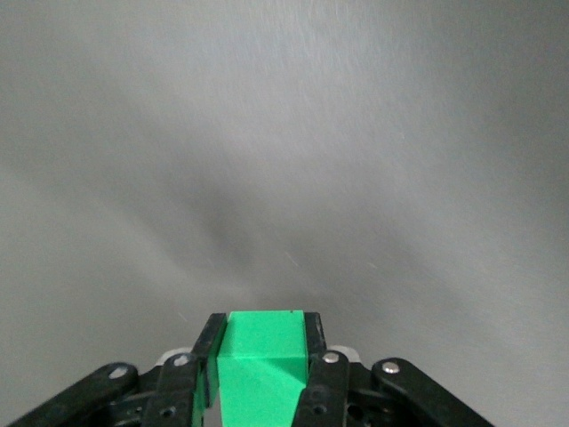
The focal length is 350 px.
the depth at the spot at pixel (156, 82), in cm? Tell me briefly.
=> Roughly 20 centimeters.
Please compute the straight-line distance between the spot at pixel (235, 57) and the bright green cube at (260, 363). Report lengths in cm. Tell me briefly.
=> Straight line: 16 centimeters.
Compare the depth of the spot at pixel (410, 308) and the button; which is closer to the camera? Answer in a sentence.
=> No button in view, so I can't say.
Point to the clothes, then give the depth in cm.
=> I don't see the clothes anywhere in the frame.
